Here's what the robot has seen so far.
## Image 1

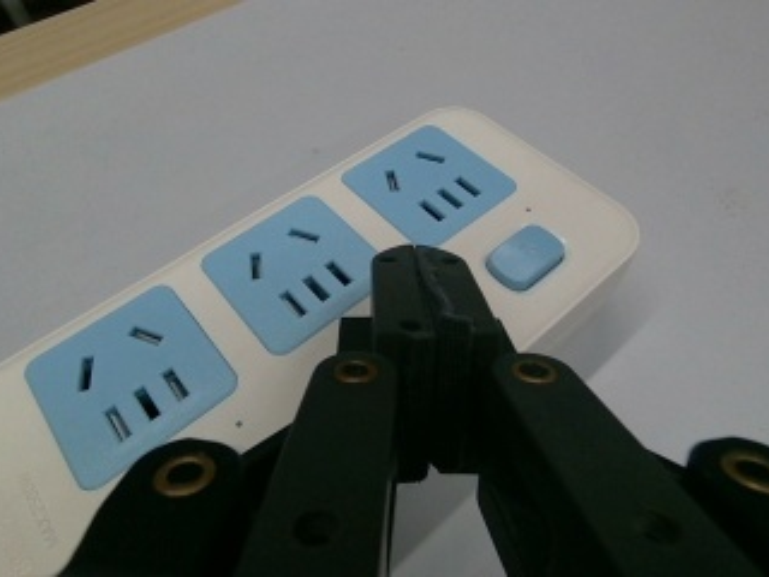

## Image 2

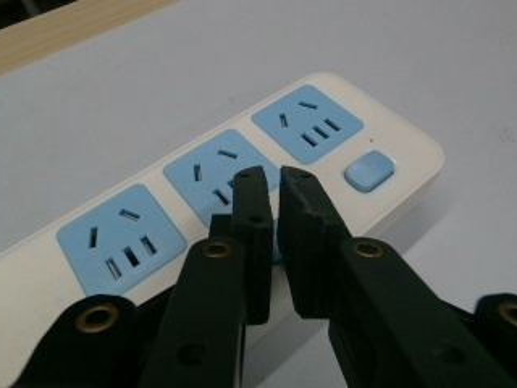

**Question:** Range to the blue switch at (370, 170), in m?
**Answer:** 0.125

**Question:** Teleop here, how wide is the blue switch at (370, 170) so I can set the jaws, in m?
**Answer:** 0.013

